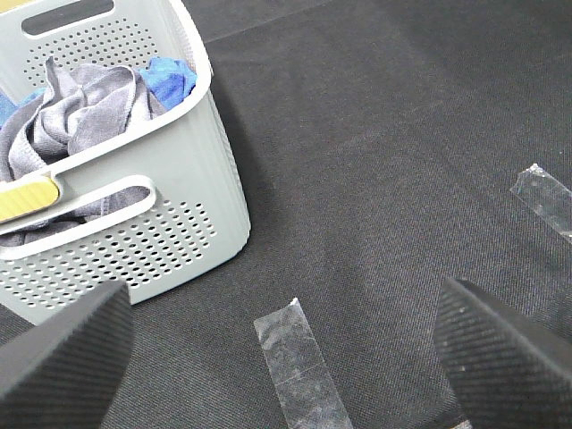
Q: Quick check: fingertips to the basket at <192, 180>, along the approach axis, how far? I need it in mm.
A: 222 mm.
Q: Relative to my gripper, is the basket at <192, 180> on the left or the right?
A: Left.
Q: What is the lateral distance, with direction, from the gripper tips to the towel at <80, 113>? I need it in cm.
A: 19.7 cm left.
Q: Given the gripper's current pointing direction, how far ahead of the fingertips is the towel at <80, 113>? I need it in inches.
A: 13.5 in.
